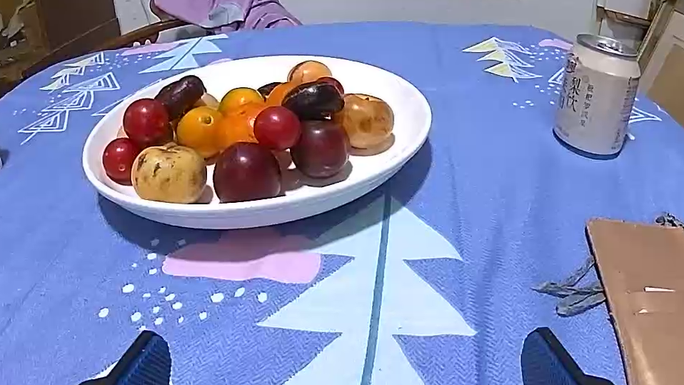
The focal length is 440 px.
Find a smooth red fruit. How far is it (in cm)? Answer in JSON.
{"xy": [275, 127], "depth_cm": 24.7}
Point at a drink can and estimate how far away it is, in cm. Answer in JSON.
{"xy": [600, 76], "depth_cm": 28.2}
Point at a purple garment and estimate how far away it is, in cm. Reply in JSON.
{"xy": [215, 1], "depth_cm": 105.4}
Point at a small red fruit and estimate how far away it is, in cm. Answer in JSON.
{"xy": [144, 121], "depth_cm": 26.5}
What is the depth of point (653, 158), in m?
0.310
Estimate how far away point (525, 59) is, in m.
0.493
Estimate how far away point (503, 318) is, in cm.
19.6
